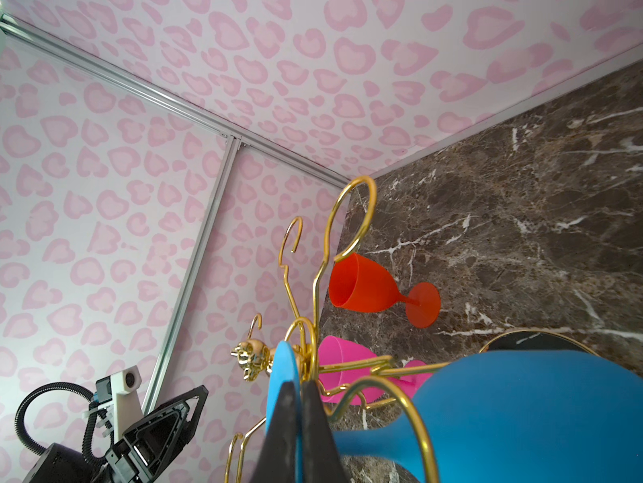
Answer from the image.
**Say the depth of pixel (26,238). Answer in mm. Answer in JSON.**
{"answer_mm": 583}

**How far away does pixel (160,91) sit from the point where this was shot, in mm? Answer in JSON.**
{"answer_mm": 690}

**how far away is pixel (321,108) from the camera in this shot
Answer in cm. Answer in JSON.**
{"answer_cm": 61.1}

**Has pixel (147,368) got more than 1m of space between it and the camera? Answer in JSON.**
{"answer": false}

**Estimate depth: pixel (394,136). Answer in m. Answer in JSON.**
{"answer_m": 0.637}

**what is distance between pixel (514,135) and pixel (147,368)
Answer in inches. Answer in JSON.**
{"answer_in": 36.1}

